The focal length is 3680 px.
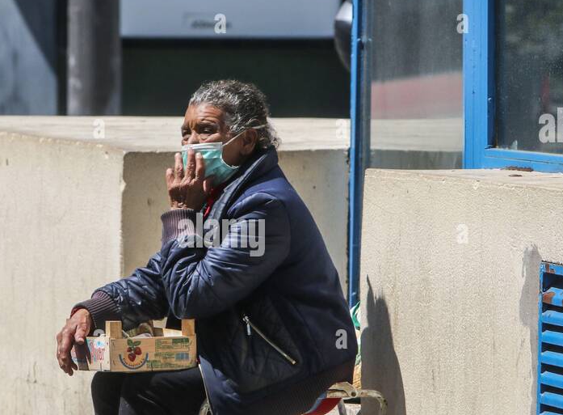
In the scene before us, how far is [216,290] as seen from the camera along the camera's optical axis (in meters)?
9.81

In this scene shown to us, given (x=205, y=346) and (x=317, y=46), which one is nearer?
(x=205, y=346)

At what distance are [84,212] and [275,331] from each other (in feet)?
10.4

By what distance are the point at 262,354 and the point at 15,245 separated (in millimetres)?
4265

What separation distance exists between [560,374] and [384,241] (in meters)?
1.19

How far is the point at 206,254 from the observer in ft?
32.7

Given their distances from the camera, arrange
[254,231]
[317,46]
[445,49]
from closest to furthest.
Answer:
1. [254,231]
2. [445,49]
3. [317,46]

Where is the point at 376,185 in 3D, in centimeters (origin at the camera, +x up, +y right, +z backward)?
(6, 27, -1068)

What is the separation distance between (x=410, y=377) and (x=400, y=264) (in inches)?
12.8

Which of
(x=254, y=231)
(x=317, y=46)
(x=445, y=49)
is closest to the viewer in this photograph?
(x=254, y=231)

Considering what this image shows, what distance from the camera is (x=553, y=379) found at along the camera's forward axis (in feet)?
31.4

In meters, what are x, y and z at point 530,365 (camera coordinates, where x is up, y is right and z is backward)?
(-0.41, 0.65, -9.66)

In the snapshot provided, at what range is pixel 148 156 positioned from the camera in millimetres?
12468

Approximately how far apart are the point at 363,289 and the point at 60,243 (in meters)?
2.73

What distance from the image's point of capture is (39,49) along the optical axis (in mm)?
26202

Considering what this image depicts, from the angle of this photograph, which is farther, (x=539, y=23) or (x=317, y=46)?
(x=317, y=46)

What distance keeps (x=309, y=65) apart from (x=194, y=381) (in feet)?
55.2

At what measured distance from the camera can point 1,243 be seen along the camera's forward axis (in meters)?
14.3

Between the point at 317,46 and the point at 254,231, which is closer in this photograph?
the point at 254,231

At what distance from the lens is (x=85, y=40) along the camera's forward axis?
56.3 feet

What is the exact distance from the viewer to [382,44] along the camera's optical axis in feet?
41.7

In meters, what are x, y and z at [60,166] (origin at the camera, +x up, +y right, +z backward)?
(0.15, -0.81, -13.38)

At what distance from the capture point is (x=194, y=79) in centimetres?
2648
